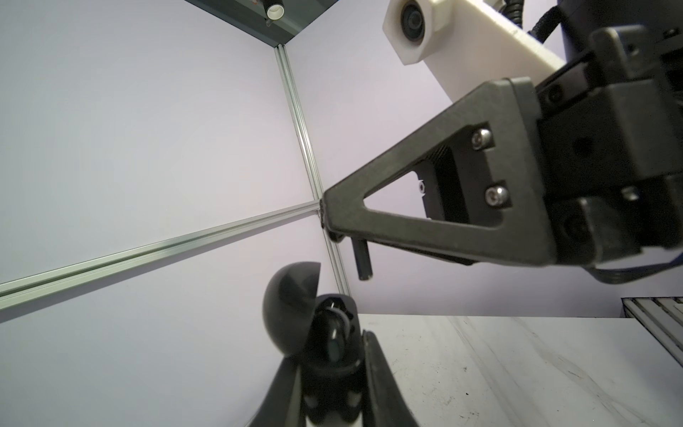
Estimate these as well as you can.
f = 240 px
the black charging case seen at (292, 306) grip opening: 0.8 inches.
measured distance the black charging case seen at (292, 306) to the black earbud seen at (363, 258): 1.3 inches.
